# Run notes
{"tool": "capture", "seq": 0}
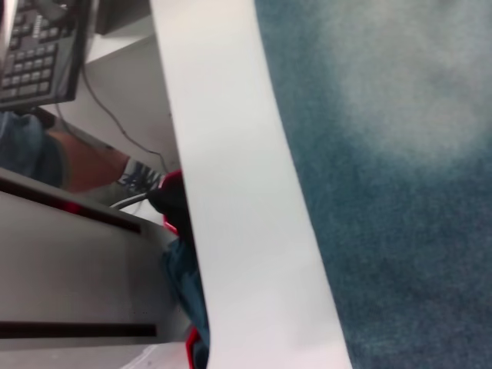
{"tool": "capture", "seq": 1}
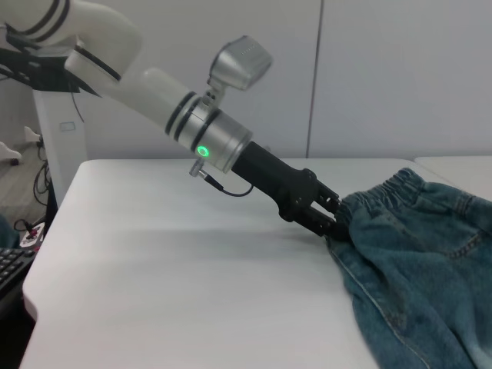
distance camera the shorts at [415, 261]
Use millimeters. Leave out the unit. 461
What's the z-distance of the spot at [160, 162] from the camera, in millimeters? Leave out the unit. 824
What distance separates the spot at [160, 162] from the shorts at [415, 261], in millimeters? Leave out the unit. 498
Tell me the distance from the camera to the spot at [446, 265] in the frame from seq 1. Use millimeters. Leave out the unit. 456
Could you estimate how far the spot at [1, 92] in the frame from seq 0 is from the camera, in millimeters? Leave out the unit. 558
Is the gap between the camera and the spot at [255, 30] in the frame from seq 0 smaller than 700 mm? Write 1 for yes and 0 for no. 1
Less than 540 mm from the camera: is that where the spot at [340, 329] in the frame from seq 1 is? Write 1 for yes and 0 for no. 1
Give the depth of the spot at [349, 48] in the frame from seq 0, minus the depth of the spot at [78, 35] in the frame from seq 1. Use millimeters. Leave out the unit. -182
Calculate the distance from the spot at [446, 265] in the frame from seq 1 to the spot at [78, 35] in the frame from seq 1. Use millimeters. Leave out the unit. 411
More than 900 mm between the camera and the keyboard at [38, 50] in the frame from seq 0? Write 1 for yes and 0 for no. 0
